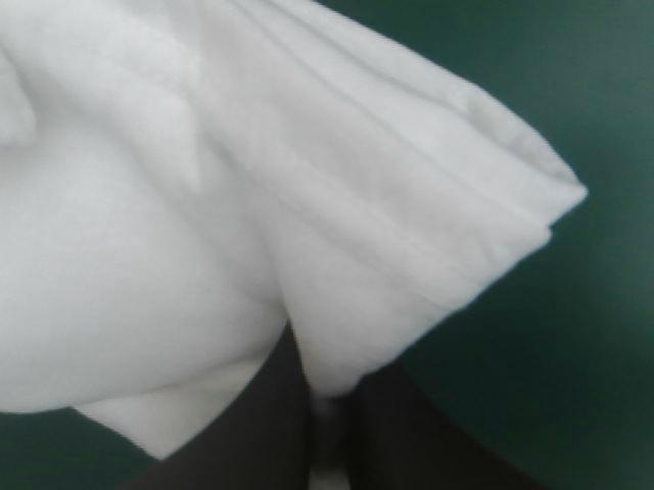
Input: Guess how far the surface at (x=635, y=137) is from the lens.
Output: 10 cm
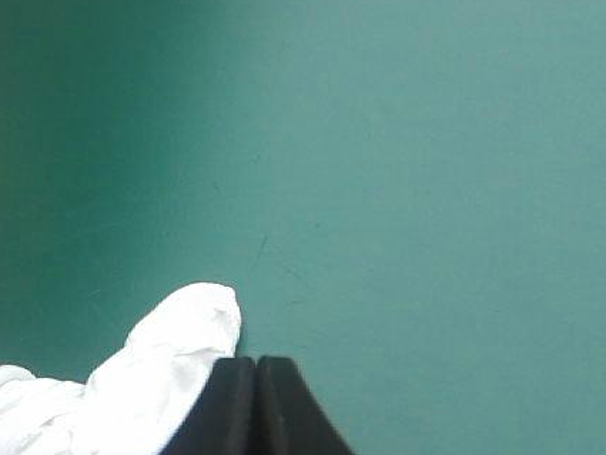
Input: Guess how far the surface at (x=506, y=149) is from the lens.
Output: 49 cm
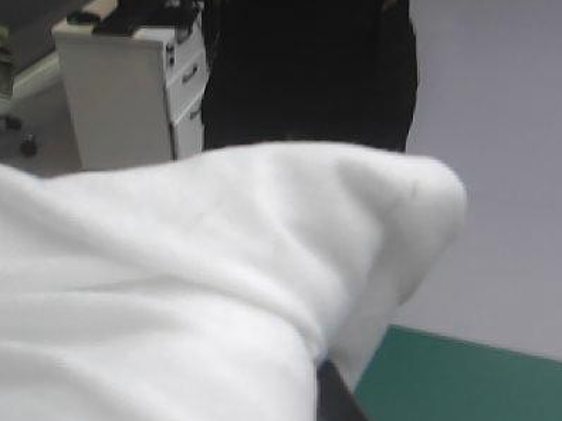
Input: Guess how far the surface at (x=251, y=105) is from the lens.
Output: 121 cm
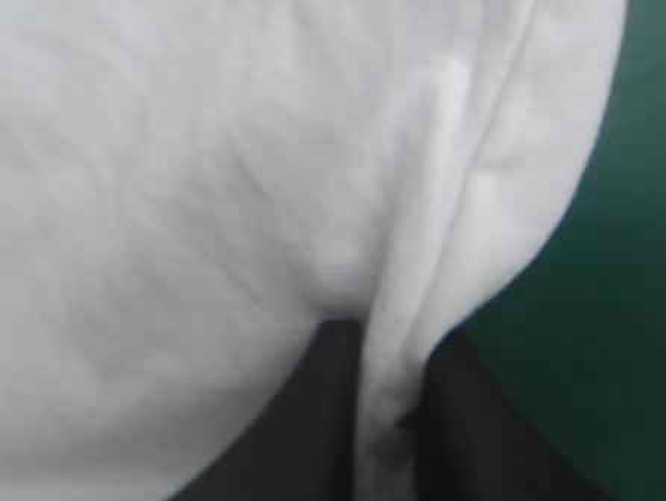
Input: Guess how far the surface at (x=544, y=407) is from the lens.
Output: 12 cm
